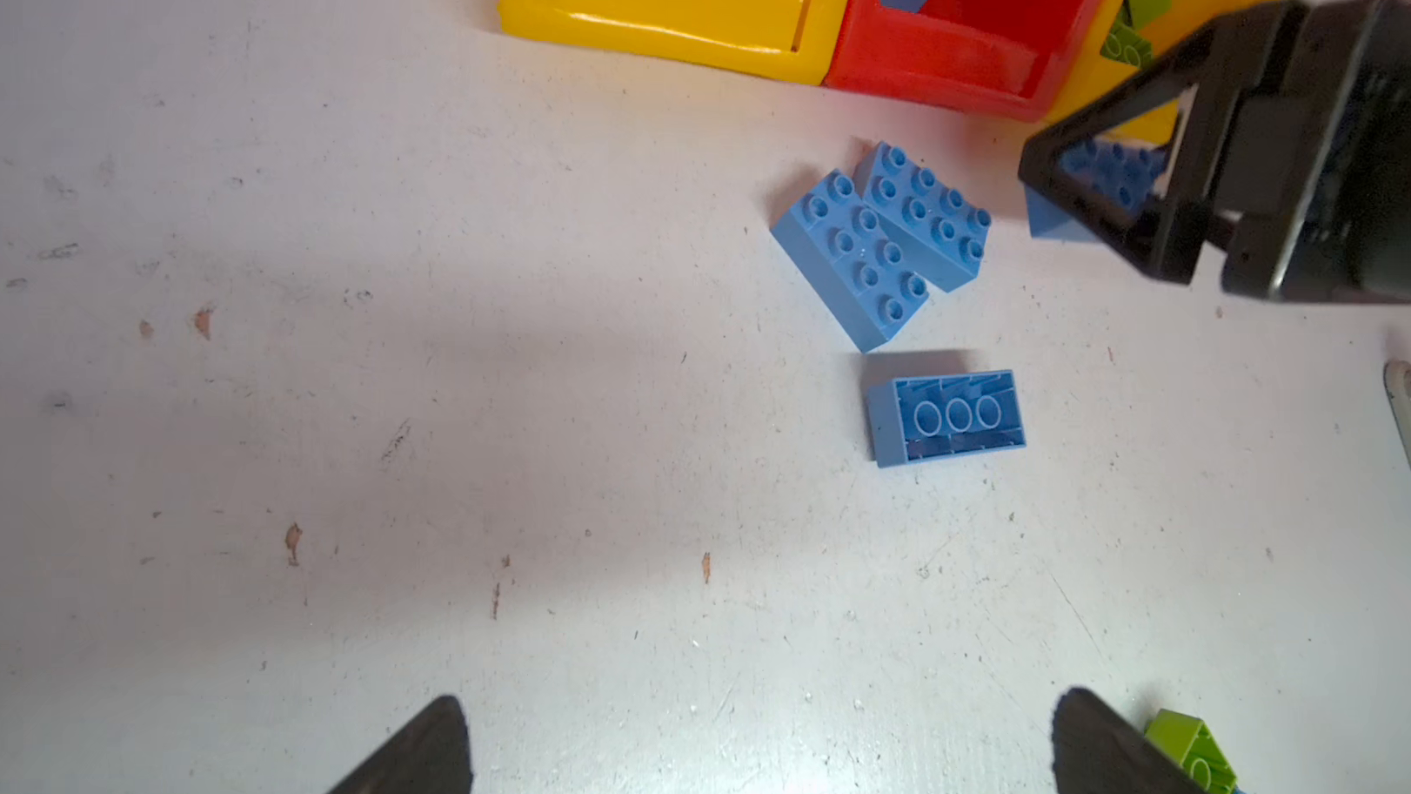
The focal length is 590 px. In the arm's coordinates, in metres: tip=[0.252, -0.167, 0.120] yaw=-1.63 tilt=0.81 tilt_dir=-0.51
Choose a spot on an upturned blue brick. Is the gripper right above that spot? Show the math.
Upturned blue brick: at (948, 418)
Spot straight below the gripper: (613, 642)
Gap right in the image ≈ 0.128 m
Gap up in the image ≈ 0.077 m
Image right, in the arm's axes = (cos(yaw), sin(yaw)) = (cos(-1.63), sin(-1.63)) = (-0.059, -0.998)
Image up, in the arm's axes = (-sin(yaw), cos(yaw)) = (0.998, -0.059)
Move = gap right × image right + gap up × image up = 0.128 × (-0.059, -0.998) + 0.077 × (0.998, -0.059) = (0.069, -0.132) m
New position = tip + move = (0.252, -0.167) + (0.069, -0.132) = (0.321, -0.299) m
Distance to move = √(0.069² + (-0.132)²) = 0.149 m
Lined up (within 0.02 m)? 0.149 ≥ 0.02, so no
